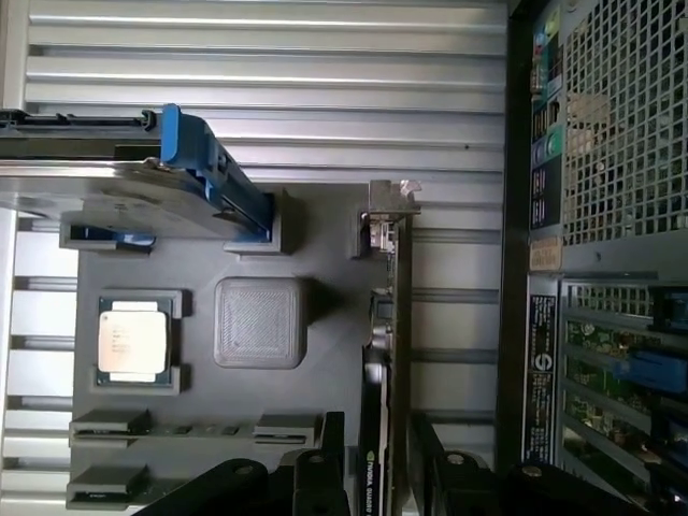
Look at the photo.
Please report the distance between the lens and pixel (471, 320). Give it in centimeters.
27.8 centimeters.
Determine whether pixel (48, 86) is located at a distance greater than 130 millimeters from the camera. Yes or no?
Yes.
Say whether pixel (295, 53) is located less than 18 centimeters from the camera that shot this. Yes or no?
No.
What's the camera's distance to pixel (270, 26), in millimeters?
288 millimeters.
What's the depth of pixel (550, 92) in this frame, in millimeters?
237 millimeters.
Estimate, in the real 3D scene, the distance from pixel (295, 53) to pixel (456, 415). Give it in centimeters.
26.6 centimeters.
